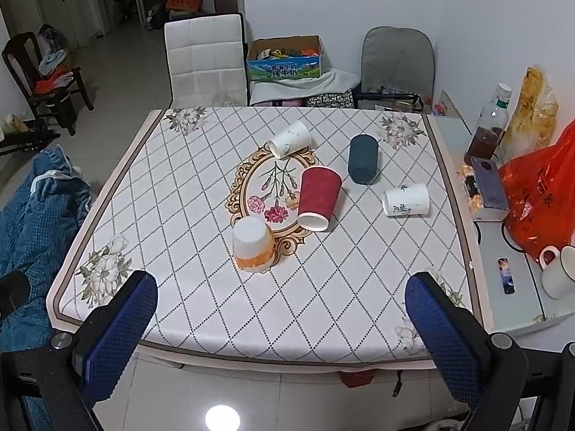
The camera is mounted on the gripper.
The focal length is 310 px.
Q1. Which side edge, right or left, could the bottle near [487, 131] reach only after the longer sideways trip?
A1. left

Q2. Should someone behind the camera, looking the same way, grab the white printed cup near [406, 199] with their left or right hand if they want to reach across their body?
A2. left

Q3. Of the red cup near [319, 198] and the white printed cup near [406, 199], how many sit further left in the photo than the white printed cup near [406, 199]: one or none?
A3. one

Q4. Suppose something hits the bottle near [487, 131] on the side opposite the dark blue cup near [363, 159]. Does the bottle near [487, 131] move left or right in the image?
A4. left

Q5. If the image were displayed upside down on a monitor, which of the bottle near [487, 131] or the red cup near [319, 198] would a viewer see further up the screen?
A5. the red cup

